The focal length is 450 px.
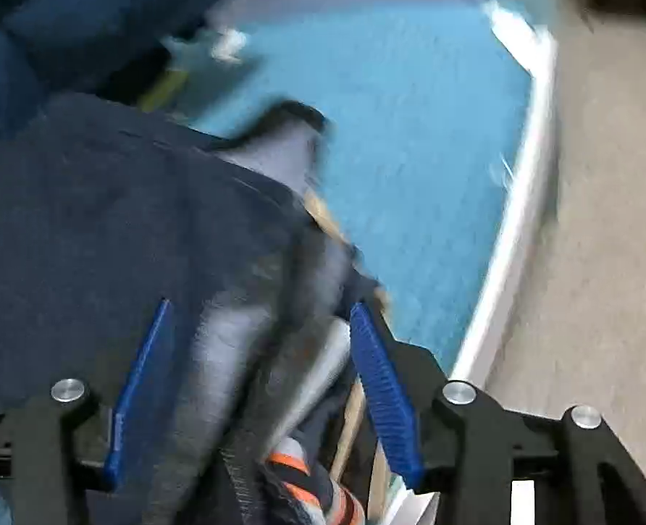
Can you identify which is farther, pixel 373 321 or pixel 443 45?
pixel 443 45

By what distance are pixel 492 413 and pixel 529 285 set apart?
69.8 centimetres

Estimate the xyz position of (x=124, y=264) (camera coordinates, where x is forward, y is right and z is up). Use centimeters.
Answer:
(19.8, -9.3, -0.3)

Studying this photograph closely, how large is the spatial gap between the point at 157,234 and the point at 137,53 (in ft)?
1.271

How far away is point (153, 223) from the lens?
0.207 m

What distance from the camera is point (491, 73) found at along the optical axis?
0.403 metres

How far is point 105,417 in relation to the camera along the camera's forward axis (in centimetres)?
6.9

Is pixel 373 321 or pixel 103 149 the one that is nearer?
pixel 373 321

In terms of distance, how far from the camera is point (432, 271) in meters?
0.299

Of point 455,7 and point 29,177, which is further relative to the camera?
point 455,7

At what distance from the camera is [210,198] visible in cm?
20.9

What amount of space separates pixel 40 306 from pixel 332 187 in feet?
0.839

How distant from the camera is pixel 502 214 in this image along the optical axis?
1.031 feet

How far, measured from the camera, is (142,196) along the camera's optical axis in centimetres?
21.7

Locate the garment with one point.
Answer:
(85,259)

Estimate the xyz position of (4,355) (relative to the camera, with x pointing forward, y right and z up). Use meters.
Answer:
(0.179, -0.155, -0.053)

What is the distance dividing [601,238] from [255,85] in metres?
0.645

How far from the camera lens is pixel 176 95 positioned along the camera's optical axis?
0.616 metres
